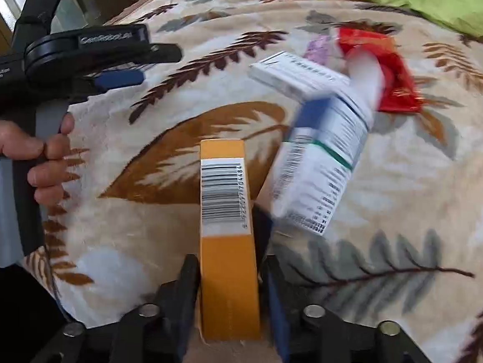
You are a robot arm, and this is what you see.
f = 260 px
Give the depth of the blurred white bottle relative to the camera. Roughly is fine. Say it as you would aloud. fourteen centimetres
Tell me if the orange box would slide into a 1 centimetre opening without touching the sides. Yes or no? no
